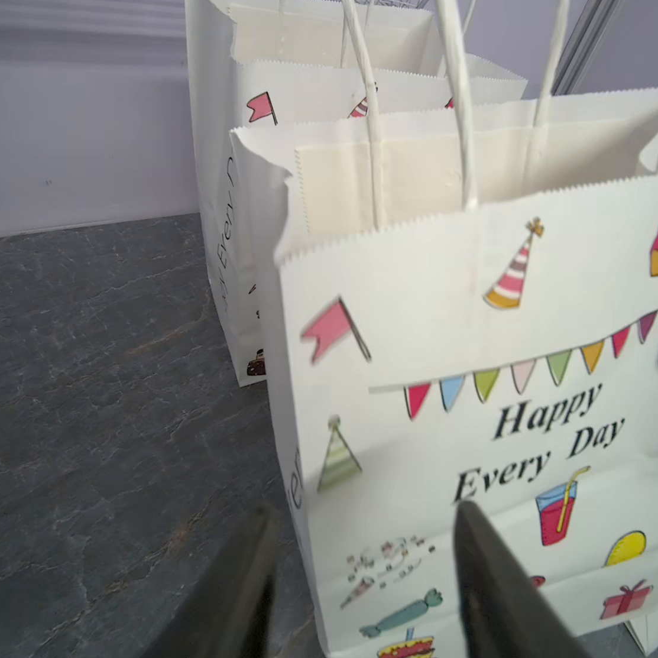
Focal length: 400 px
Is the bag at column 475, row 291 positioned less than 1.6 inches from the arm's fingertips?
No
